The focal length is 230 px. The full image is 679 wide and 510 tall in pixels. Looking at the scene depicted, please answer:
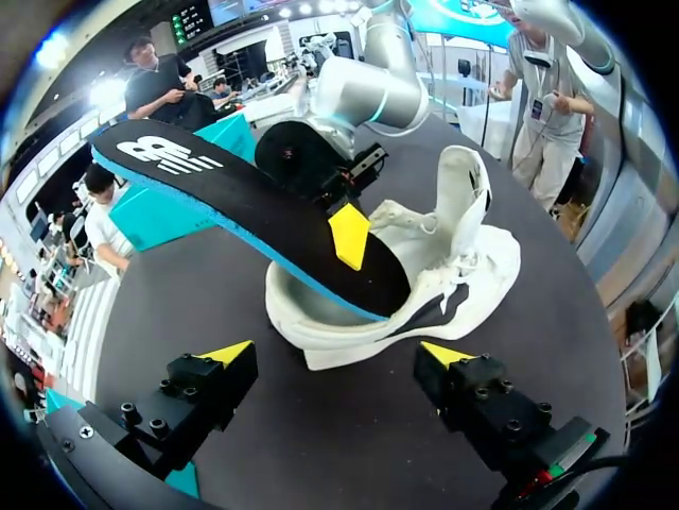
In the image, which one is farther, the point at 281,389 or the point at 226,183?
the point at 281,389

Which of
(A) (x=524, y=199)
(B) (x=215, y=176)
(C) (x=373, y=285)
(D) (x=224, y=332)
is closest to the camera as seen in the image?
(B) (x=215, y=176)

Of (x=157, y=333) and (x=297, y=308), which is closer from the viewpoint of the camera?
(x=297, y=308)

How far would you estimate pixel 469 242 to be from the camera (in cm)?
14.3

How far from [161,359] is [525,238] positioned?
1.973 ft

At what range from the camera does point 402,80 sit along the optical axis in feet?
0.672

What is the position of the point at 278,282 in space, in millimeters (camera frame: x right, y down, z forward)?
(-43, 16, 160)

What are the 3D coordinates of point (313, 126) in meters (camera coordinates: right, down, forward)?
(-0.022, -0.124, 0.183)

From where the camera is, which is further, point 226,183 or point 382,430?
point 382,430

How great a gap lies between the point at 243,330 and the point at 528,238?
45.3 cm

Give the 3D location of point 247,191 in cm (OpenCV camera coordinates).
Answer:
(-4.5, -3.5, 10.4)

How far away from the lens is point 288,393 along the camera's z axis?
202 mm

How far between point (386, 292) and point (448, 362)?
0.087 meters

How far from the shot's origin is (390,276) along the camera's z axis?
175 millimetres

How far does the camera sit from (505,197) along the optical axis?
33.7 centimetres

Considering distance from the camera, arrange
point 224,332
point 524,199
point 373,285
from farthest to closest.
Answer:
point 524,199 → point 224,332 → point 373,285

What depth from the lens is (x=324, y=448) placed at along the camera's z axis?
16.1 centimetres

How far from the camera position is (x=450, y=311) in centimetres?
18.2

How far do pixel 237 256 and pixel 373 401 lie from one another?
28.5 centimetres

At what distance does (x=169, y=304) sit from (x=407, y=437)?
0.388 m

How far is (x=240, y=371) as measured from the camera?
85 mm

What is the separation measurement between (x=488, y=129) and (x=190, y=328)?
7.060 ft

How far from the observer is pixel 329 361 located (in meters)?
0.208
